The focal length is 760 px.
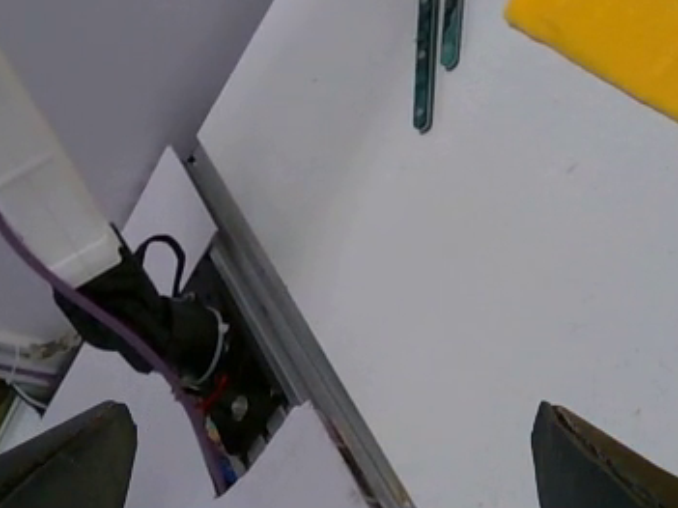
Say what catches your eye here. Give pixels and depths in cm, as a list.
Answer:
- fork (425, 28): 55.6 cm

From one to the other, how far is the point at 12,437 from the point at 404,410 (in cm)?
72.8

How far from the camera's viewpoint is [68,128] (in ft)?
2.67

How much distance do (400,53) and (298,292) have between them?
0.20m

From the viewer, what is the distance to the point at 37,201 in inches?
19.49

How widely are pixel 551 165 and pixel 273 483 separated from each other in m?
0.29

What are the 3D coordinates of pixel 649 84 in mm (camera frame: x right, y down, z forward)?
(163, -88, 399)

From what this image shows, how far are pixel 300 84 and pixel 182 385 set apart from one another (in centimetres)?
28.3

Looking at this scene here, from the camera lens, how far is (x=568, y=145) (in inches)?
16.91

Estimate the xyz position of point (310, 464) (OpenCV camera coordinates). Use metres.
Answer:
(-0.020, 0.144, 0.507)

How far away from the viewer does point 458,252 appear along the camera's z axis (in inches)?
18.52

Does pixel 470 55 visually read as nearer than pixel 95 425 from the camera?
No

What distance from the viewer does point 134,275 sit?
547mm

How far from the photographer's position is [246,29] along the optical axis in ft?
2.73

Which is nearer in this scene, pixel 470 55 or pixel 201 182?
pixel 470 55

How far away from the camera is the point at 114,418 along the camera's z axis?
0.14m

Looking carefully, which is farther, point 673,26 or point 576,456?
point 673,26

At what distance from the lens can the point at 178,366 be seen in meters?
0.59
